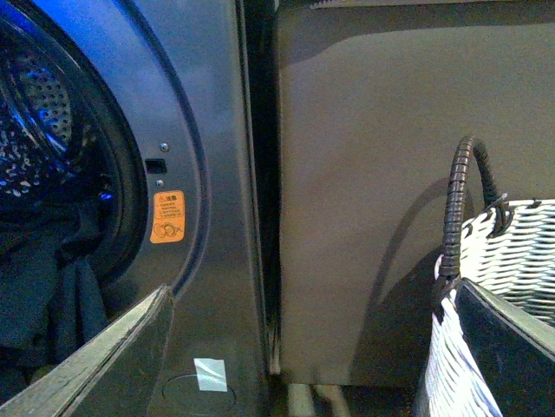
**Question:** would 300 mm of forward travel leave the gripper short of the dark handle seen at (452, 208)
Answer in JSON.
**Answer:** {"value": false}

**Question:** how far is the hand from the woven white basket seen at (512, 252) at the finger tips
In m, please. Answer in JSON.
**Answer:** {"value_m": 0.347}

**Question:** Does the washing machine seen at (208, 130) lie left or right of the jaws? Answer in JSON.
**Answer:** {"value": "left"}

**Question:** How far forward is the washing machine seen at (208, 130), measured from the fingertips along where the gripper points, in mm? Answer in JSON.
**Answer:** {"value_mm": 220}

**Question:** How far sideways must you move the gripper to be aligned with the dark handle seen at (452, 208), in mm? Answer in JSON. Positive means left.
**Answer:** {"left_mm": -105}

